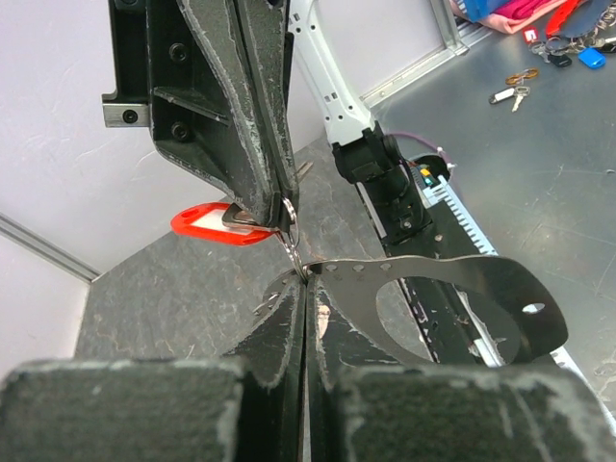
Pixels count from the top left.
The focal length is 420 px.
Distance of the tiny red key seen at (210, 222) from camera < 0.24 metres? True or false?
true
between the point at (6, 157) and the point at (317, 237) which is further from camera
the point at (6, 157)
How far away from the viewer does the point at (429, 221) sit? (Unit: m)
0.615 metres
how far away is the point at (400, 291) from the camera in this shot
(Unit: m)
0.577 metres
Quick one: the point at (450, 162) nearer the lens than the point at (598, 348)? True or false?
false
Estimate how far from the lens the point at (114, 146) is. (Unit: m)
0.862 metres
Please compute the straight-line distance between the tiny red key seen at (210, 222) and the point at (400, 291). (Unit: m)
0.467 metres
